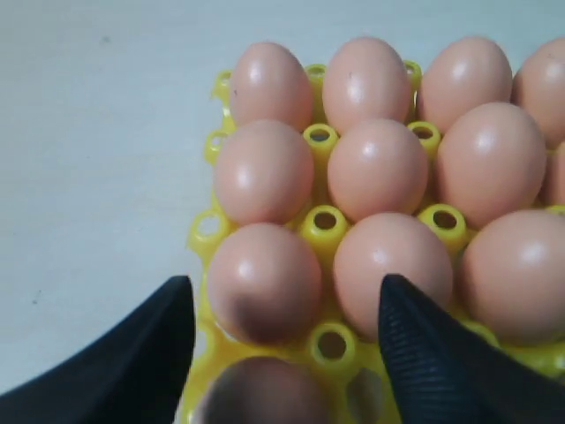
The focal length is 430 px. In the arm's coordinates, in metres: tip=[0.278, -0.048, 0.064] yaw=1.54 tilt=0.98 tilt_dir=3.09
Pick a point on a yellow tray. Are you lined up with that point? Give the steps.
Yellow tray: at (305, 231)
Spot straight below the gripper: (282, 346)
Gap right in the image ≈ 0.010 m
Gap up in the image ≈ 0.046 m
Image right, in the arm's axes = (cos(yaw), sin(yaw)) = (cos(1.54), sin(1.54)) = (0.031, 1.000)
Image up, in the arm's axes = (-sin(yaw), cos(yaw)) = (-1.000, 0.031)
Move = gap right · image right + gap up · image up = 0.010 · (0.031, 1.000) + 0.046 · (-1.000, 0.031) = (-0.046, 0.011) m
Target = tip + move = (0.278, -0.048) + (-0.046, 0.011) = (0.232, -0.037) m
Length of the move = √((-0.046)² + 0.011²) = 0.047 m
Lined up (within 0.02 m)? 0.047 ≥ 0.02, so no
